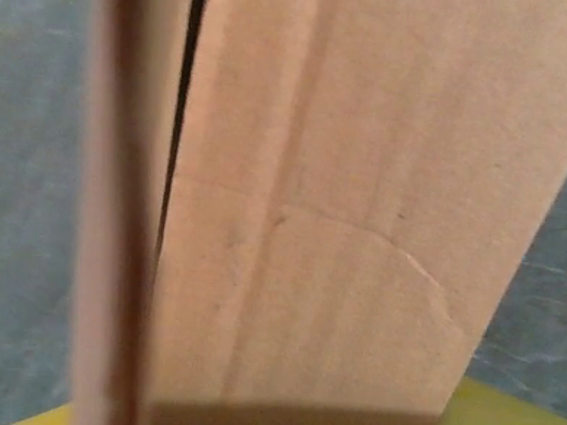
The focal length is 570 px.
### how far away is the spot at pixel (433, 338) from the camera in this shot
A. 0.07 meters
B. 0.10 meters
A

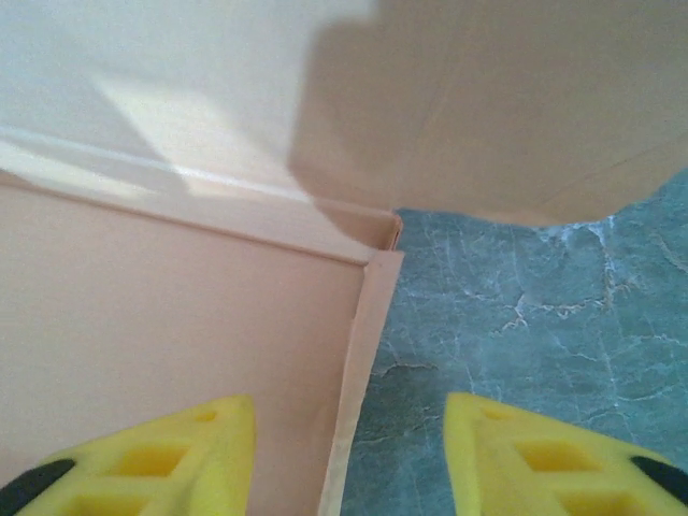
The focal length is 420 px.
### how far away is the spot at pixel (280, 453) from the camera in this shot
A. 0.24 meters
B. 0.13 meters
B

